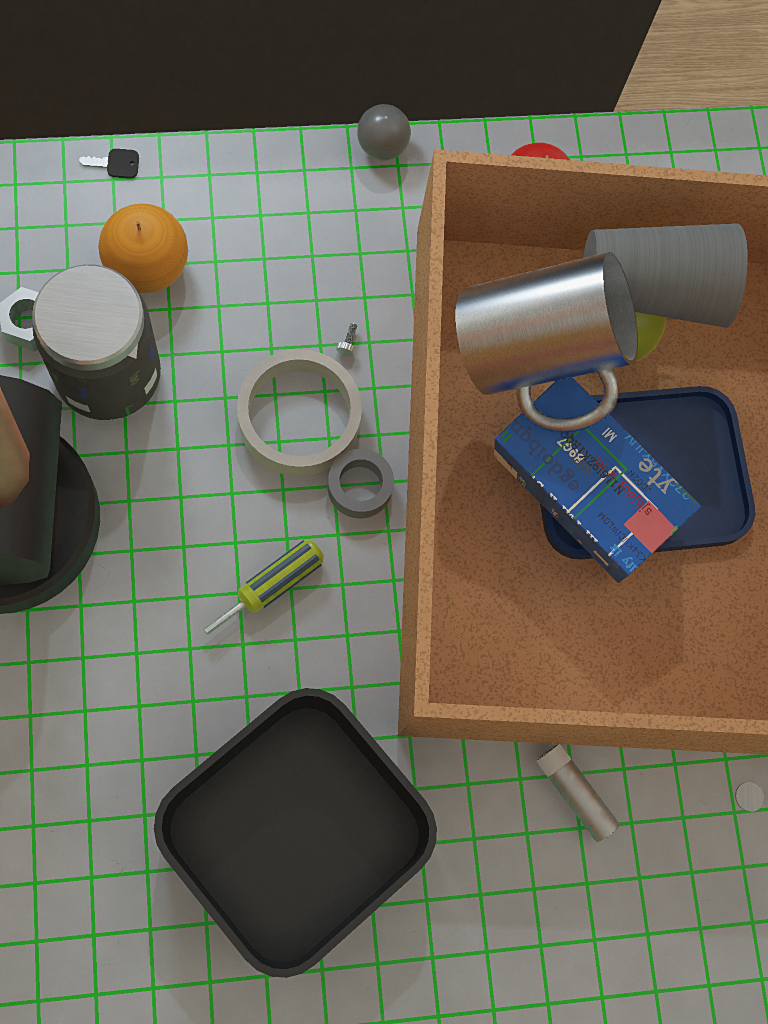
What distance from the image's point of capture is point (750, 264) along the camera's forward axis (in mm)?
1051

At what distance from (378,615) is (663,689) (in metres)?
0.215

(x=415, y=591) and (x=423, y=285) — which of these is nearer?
(x=415, y=591)

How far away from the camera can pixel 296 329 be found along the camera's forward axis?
3.313 feet

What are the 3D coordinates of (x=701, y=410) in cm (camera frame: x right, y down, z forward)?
(24.6, -7.9, 101.1)

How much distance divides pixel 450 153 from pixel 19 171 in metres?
0.350

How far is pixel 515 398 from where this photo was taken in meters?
1.005

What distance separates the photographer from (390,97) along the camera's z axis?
5.393 feet

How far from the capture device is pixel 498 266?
103.4 centimetres

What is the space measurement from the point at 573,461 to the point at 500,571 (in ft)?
0.368

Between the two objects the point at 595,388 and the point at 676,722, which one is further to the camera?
the point at 595,388

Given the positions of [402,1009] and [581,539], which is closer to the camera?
[402,1009]

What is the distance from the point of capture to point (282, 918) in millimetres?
890

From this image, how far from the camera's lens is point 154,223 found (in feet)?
3.148

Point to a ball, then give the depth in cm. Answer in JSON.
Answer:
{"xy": [383, 132], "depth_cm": 101.7}

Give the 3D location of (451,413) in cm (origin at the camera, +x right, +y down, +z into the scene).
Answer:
(5.2, -7.5, 99.8)

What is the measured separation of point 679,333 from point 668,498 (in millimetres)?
194

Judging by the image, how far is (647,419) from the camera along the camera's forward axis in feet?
3.298
